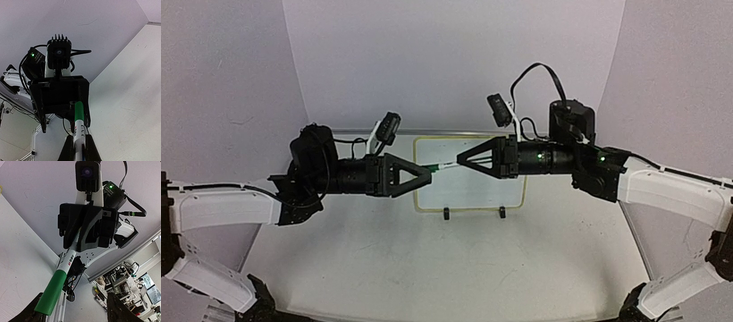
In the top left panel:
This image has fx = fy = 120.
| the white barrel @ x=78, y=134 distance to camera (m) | 0.106 |
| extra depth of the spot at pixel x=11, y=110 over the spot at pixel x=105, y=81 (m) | 0.129 |
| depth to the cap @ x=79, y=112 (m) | 0.145 |
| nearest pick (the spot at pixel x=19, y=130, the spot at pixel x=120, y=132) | spot at pixel x=120, y=132 |
